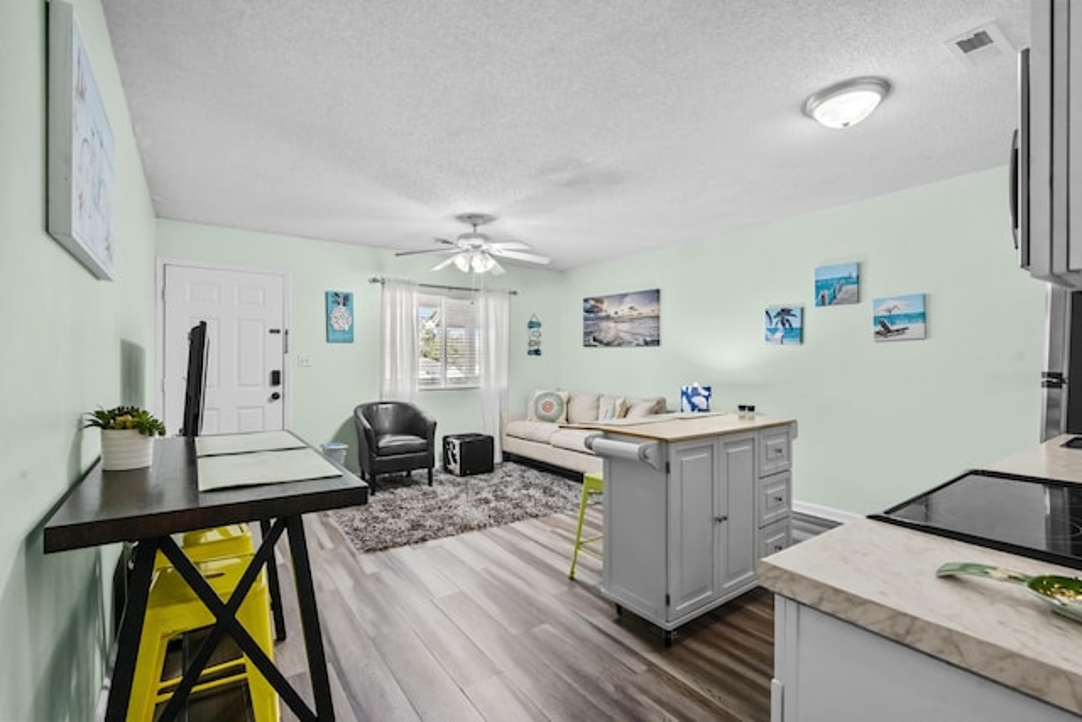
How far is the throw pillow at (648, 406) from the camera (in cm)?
509.8
